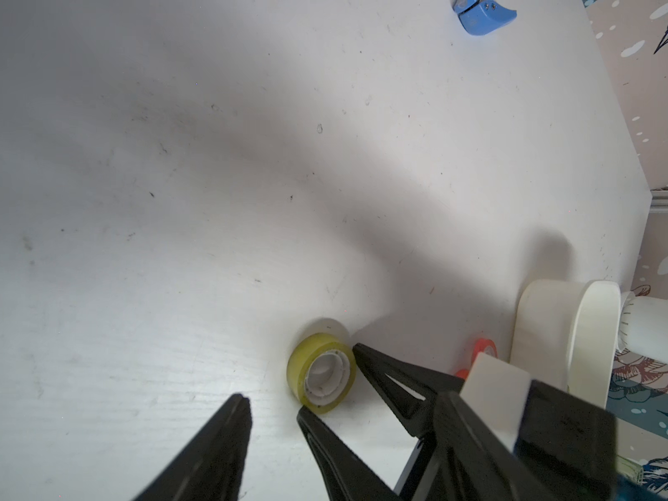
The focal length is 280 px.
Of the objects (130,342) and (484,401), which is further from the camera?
(130,342)

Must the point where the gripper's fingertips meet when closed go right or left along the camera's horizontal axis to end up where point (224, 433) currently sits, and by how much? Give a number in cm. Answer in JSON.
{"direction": "left", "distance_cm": 3.4}

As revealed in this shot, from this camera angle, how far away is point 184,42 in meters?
0.142

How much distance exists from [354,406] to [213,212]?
173mm

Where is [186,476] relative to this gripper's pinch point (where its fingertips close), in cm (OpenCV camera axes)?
(-3.7, -0.2, -3.2)

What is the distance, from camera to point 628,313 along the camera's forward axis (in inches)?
21.10

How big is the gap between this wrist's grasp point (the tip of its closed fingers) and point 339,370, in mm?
114

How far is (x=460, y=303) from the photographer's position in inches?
11.23

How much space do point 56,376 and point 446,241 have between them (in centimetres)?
27.4

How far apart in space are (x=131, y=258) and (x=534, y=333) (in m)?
0.382

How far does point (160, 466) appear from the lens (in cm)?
16.0

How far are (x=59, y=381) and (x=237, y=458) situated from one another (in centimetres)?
10.6

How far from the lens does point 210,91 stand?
0.151 meters

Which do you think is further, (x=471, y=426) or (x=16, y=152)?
(x=16, y=152)

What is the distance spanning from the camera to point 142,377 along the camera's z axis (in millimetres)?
150

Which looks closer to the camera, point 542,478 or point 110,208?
point 542,478

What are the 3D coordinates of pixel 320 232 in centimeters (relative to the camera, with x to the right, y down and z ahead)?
(-0.9, -1.2, 19.3)

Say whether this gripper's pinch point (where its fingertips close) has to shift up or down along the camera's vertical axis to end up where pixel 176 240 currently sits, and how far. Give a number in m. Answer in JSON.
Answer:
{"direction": "up", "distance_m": 0.054}

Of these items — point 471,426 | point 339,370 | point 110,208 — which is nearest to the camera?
point 471,426

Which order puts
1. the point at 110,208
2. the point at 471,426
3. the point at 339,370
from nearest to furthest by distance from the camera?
the point at 471,426, the point at 110,208, the point at 339,370

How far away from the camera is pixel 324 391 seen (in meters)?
0.199

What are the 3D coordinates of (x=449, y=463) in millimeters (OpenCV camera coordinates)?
(36, 61, 85)

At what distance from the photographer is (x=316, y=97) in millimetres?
181

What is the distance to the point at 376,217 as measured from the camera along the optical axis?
21.6cm

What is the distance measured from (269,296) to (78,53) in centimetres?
13.9

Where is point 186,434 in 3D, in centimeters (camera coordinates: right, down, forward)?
(-8.3, 9.7, 16.4)

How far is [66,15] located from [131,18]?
2.3 cm
